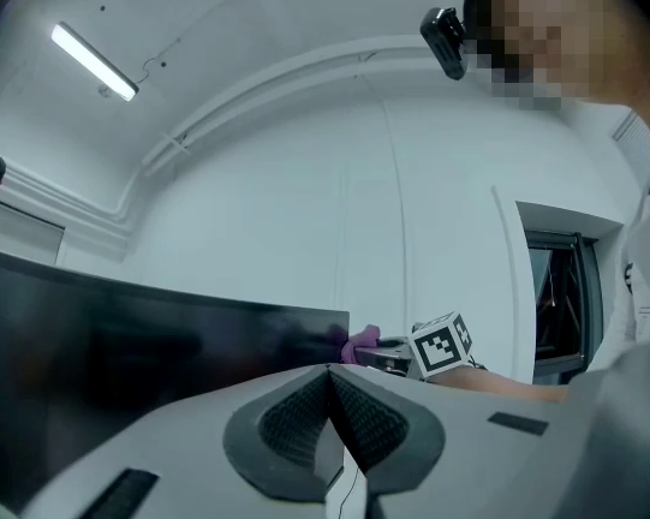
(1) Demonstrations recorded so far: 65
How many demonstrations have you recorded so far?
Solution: 65 demonstrations
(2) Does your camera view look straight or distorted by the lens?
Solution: Distorted, with a wide-angle curve
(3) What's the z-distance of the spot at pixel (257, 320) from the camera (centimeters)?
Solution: It's about 15.3 centimeters away.
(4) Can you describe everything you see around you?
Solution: I see a white-walled room with a lit tube light on the ceiling and a large dark, glossy panel on the left. Ahead of my gripper is an arm with a cube carrying black-and-white markers near the wrist, next to a purple item. A person with a pixelated face is at the upper right, and there is a dark-framed window on the right.
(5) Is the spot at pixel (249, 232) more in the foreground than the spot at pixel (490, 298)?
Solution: No
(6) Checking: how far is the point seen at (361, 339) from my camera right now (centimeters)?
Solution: That's 32.5 centimeters.
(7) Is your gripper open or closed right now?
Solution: My gripper looks closed, with its two jaws meeting at the tips.
